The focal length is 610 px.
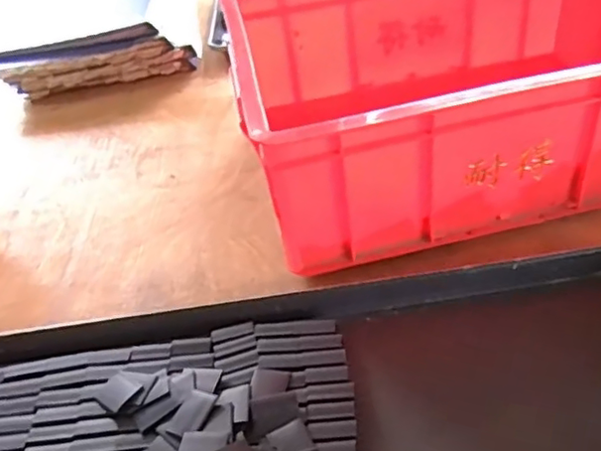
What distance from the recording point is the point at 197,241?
59.6 cm

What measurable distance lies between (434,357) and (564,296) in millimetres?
117

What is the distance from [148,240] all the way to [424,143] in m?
0.294

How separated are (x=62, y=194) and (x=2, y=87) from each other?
287 millimetres

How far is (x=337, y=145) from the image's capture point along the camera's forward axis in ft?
1.469

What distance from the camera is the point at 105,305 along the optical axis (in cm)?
54.9

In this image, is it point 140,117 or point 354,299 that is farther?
point 140,117

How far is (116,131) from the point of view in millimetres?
760

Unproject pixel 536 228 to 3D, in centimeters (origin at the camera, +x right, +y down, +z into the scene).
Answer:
(21.0, 0.3, 53.0)

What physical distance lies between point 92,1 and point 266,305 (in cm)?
114.3

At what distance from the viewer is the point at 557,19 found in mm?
705

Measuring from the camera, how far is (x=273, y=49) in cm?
67.8

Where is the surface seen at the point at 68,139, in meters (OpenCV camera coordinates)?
(-0.275, -0.102, 0.768)

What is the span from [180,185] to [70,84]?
0.266 metres

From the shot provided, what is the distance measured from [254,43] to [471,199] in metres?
0.303

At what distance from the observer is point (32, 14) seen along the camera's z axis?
4.697 ft

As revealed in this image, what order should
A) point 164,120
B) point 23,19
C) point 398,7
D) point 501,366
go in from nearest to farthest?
1. point 501,366
2. point 398,7
3. point 164,120
4. point 23,19

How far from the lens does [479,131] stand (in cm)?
46.3

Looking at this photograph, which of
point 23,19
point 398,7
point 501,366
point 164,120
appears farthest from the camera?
point 23,19

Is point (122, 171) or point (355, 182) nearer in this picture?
point (355, 182)

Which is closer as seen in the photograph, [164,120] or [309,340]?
[309,340]

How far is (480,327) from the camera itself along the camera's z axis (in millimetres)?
486

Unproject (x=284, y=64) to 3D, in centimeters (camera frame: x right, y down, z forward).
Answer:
(-1.7, -17.8, 69.2)
